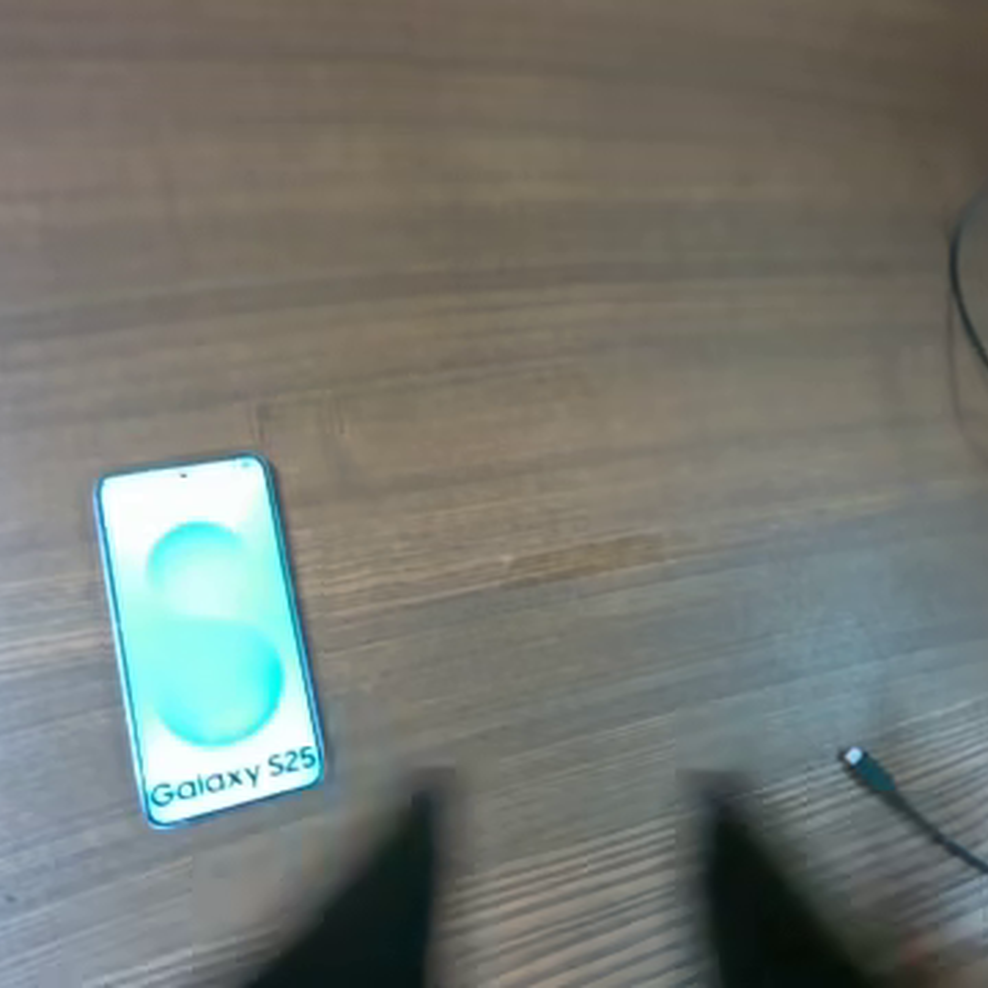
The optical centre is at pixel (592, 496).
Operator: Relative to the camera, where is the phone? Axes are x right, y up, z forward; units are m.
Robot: (-0.166, -0.026, 0.373)
